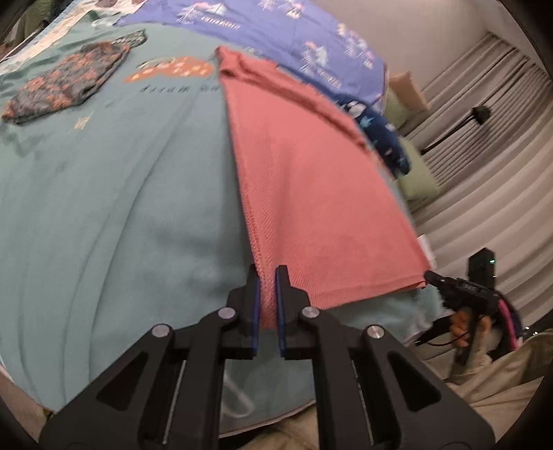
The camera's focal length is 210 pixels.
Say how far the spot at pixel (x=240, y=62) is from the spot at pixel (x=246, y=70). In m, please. 0.031
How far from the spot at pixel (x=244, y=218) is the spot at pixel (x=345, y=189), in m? 0.164
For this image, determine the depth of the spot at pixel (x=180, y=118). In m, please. 0.191
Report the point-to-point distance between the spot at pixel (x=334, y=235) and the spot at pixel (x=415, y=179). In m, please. 1.252
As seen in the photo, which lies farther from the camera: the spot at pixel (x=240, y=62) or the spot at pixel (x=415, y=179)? spot at pixel (x=415, y=179)
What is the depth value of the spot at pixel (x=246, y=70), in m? 0.317
